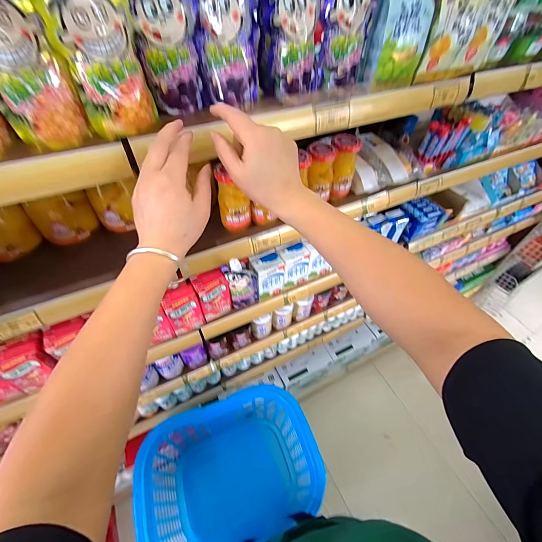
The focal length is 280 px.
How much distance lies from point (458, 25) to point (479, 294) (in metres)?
1.780

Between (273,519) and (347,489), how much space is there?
39.74 inches

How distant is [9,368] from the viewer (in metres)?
0.467

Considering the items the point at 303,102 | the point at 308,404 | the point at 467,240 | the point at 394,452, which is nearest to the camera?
the point at 303,102

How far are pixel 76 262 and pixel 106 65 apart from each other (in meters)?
0.436

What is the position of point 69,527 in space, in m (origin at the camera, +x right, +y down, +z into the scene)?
(-0.140, 0.177, 0.196)

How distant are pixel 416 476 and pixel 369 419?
11.55 inches

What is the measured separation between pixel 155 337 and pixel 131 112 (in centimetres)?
40.3

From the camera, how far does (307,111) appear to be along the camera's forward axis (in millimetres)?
414

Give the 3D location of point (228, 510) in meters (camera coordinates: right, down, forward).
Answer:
(-0.124, 0.694, 0.819)

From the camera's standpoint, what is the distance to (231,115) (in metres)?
0.299

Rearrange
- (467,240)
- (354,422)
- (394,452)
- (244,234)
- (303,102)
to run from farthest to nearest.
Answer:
(354,422) → (394,452) → (467,240) → (244,234) → (303,102)

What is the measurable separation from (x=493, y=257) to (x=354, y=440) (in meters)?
1.218

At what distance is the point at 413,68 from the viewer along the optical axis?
441 mm

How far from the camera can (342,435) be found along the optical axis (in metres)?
1.668

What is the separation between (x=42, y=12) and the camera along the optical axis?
256mm

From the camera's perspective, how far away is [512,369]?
25.2 cm

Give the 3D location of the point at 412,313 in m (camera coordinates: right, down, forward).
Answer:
(0.143, 0.043, 0.287)

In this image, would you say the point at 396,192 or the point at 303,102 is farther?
the point at 396,192

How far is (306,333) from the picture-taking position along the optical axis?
994 millimetres

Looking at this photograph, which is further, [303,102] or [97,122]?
[303,102]

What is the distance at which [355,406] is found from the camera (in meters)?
1.605

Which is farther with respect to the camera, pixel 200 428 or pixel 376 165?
pixel 200 428
